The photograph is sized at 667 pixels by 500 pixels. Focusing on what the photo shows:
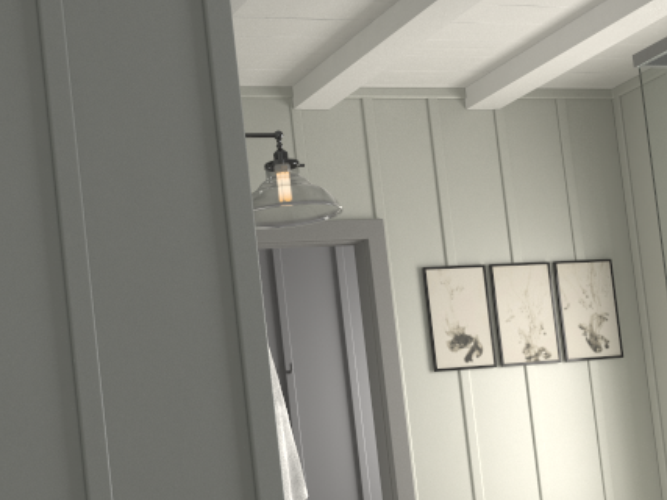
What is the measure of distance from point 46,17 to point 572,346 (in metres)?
4.15

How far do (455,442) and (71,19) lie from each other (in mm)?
3735

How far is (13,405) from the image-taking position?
2480mm

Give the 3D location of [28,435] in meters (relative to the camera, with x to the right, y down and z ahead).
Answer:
(-0.56, 0.34, 2.48)

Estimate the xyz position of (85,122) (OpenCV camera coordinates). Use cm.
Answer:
(-47, -24, 265)

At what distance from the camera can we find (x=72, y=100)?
8.67ft

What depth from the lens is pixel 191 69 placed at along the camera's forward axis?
9.09 ft

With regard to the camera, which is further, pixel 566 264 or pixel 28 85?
pixel 566 264

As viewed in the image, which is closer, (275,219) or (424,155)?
(275,219)

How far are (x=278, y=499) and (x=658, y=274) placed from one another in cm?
415

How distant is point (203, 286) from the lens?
2.69 m

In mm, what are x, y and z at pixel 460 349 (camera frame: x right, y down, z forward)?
(553, 439, 6119)

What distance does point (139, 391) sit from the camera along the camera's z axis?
8.49 feet

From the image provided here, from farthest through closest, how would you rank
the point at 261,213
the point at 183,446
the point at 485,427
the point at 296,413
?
the point at 296,413 > the point at 485,427 > the point at 261,213 > the point at 183,446

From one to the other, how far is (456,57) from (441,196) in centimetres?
64

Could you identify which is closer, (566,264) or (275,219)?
(275,219)

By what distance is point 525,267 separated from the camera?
6347 millimetres

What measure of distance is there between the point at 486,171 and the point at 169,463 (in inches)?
157

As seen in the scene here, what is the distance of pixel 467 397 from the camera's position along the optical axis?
20.0 ft

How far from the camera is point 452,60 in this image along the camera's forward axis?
5.97m

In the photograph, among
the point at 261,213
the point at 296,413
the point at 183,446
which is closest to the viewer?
the point at 183,446

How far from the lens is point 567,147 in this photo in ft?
21.6

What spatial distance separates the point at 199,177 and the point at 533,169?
3.94 m
